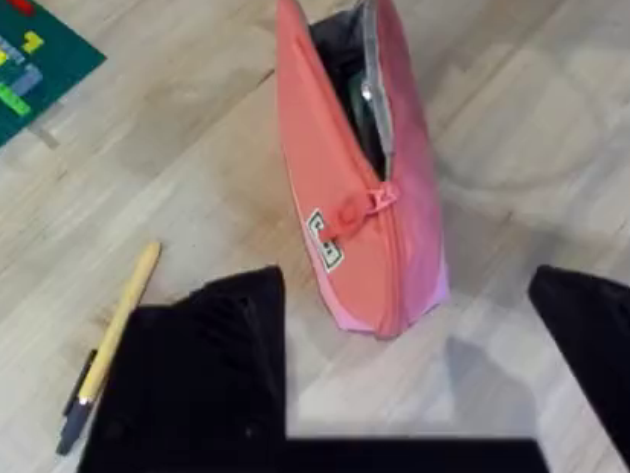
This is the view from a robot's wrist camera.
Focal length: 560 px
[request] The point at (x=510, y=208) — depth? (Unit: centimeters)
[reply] 40.1 cm
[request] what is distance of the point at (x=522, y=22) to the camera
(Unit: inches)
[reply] 18.4 in
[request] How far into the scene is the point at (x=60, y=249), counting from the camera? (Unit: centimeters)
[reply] 38.0 cm
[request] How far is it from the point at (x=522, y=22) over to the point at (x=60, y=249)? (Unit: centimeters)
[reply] 40.3 cm
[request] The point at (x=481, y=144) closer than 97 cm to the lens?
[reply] yes
